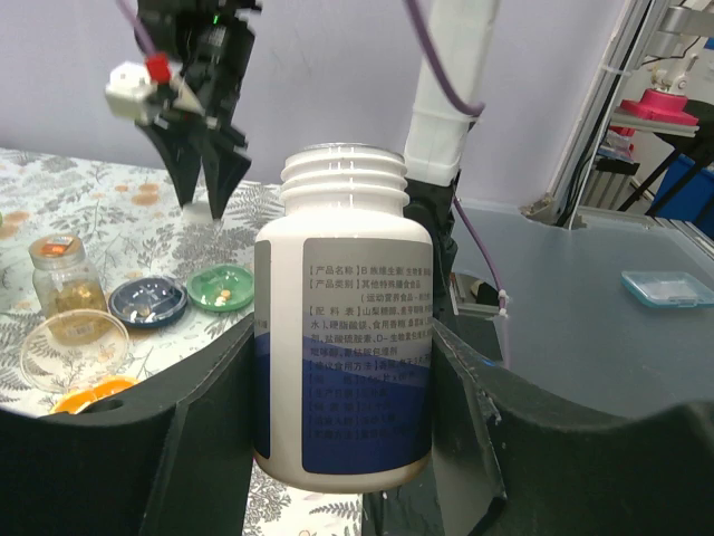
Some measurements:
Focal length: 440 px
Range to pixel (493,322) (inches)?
Around 20 in

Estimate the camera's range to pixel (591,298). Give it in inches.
Around 22 in

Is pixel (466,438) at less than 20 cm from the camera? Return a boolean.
True

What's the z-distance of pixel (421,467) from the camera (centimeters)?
Around 11 cm

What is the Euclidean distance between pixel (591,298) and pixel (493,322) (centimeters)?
Around 16 cm

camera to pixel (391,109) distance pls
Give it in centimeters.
Around 71 cm

